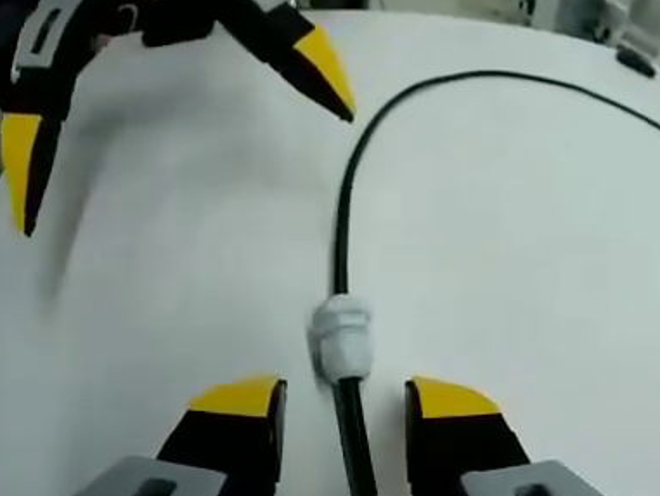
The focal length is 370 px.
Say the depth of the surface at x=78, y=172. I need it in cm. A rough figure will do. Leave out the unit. 22
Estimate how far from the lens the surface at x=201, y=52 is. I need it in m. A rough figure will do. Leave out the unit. 0.38
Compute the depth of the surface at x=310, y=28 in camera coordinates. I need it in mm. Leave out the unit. 162
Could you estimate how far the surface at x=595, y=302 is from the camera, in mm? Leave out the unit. 167
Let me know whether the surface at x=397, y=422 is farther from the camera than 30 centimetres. Nope.
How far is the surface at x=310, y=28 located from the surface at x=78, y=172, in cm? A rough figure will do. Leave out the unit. 20
